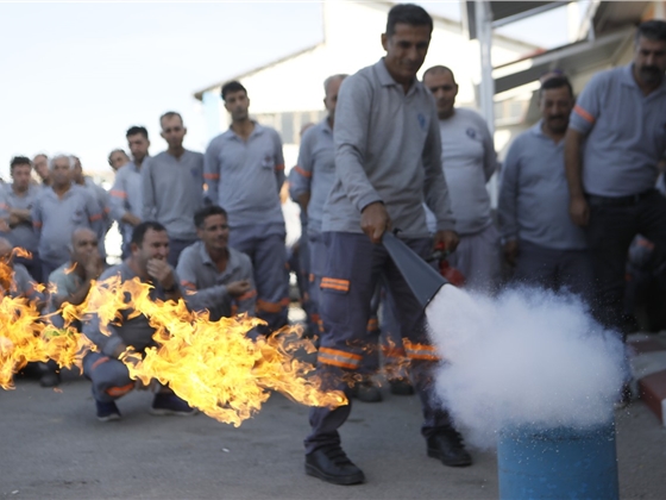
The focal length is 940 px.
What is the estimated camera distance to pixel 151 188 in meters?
8.83

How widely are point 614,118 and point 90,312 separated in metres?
3.75

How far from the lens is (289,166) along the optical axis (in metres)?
30.1

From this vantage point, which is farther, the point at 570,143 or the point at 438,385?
the point at 570,143

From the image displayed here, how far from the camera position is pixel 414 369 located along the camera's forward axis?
506 centimetres

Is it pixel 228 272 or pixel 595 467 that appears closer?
pixel 595 467

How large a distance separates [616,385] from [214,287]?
3.87 metres

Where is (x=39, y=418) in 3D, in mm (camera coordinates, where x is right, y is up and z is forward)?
(-2026, -1163, 6483)

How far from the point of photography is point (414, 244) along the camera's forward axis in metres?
5.02

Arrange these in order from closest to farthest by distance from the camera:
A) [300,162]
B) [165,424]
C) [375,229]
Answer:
[375,229], [165,424], [300,162]

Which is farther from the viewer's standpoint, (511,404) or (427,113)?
(427,113)

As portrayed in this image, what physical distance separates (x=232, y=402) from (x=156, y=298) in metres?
1.65

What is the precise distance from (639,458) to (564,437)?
1763 millimetres

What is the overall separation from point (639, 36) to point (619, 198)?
3.37 ft

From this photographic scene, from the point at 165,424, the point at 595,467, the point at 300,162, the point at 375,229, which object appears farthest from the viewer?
the point at 300,162

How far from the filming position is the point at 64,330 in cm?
662

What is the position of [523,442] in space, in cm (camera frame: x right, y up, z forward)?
(71, -72, 351)

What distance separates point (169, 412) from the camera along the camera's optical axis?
6.52 m

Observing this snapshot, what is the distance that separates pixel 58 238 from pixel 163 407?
3919 millimetres

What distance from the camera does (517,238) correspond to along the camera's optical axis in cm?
699

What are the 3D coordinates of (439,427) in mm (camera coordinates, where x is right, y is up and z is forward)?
(571, -953, 5043)

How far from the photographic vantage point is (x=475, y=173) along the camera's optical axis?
667cm

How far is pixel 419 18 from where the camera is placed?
15.6 ft
